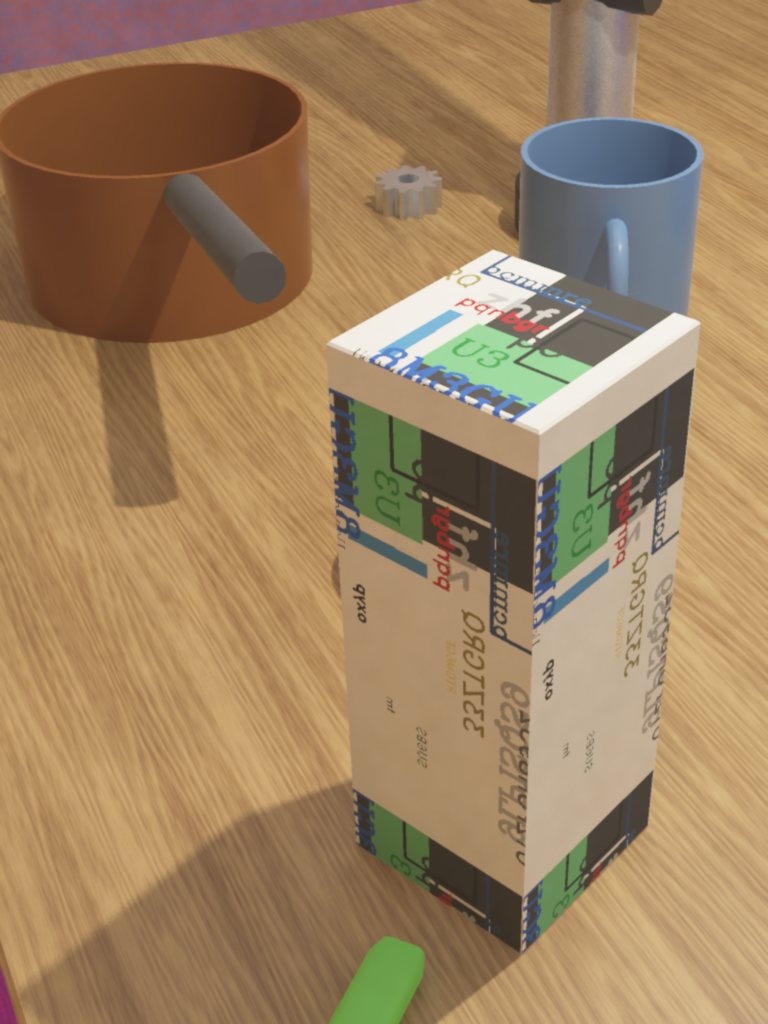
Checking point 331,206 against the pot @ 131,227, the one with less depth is the pot @ 131,227.
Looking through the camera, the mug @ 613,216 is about 706 mm away.
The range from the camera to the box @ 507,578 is 398 mm.
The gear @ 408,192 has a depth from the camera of 921 mm.
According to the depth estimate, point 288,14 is 3182 mm from the camera.
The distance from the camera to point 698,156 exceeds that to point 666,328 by 320 mm.
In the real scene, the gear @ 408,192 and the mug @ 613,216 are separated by 241 mm, point to point.
